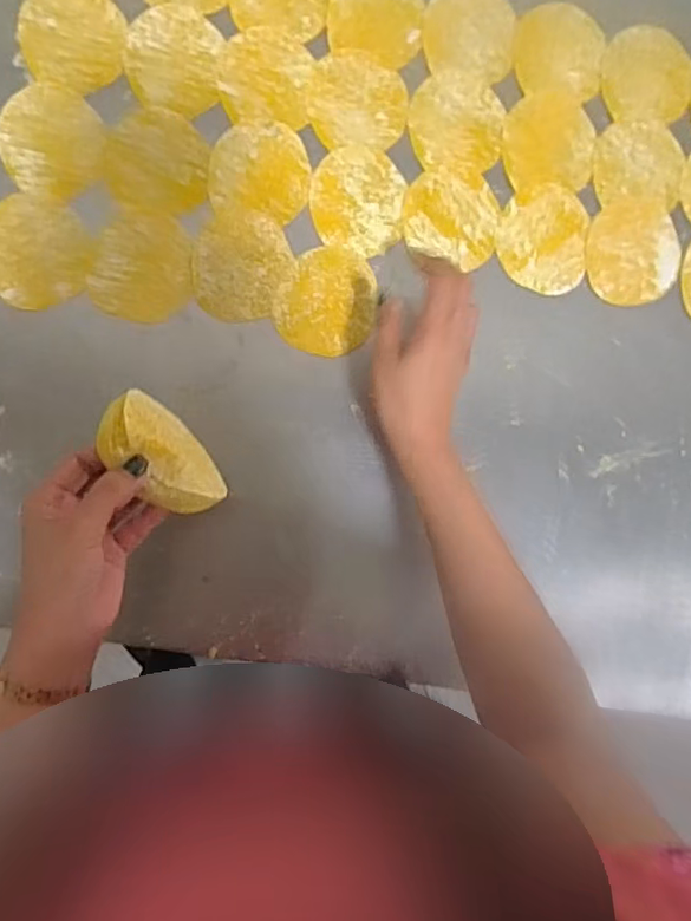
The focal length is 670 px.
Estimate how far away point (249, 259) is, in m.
0.533
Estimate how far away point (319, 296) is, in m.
0.538
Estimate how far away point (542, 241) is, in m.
0.552
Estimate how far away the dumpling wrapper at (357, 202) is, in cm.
54.0
